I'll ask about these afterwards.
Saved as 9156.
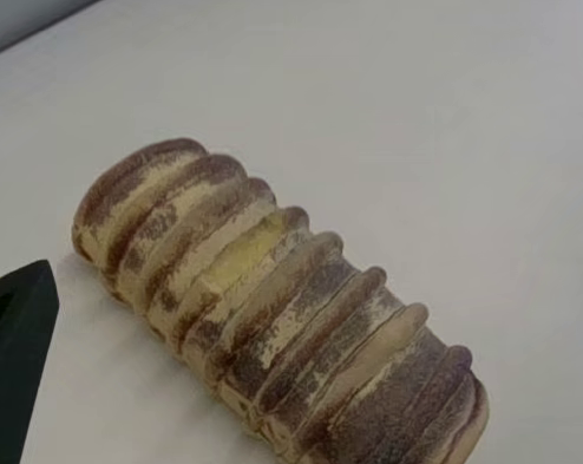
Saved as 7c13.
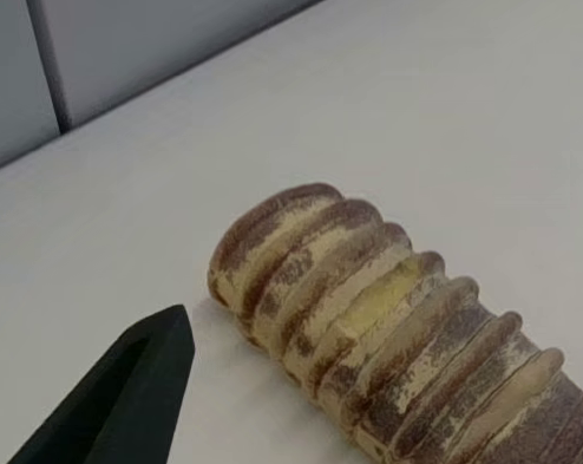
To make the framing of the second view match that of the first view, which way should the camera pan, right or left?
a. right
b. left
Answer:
a
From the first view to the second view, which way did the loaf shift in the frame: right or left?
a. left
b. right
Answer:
b
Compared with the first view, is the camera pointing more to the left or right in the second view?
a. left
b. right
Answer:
a
